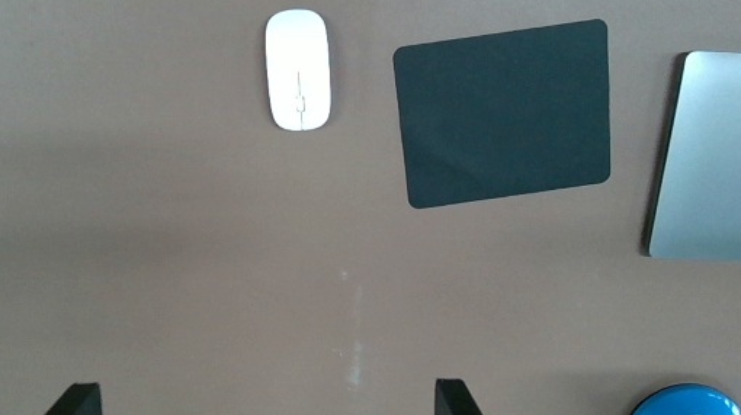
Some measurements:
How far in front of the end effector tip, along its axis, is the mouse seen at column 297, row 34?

about 371 millimeters

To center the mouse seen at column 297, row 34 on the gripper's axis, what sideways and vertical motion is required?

right 1 millimeter; up 164 millimeters

